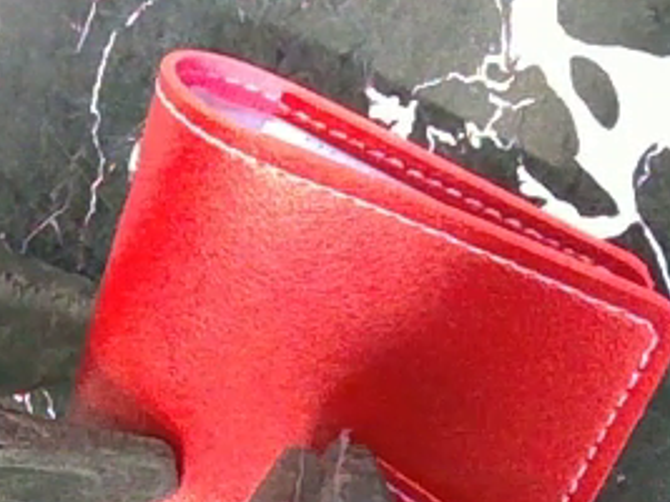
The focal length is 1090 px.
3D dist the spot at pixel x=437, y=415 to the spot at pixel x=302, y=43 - 5.5 cm
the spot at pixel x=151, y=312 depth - 15.8 cm
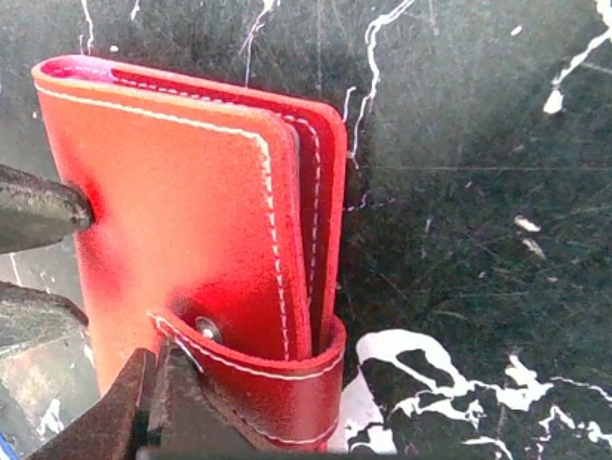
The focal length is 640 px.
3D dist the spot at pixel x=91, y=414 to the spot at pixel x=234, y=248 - 3.9 cm
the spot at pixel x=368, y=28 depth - 10.2 cm
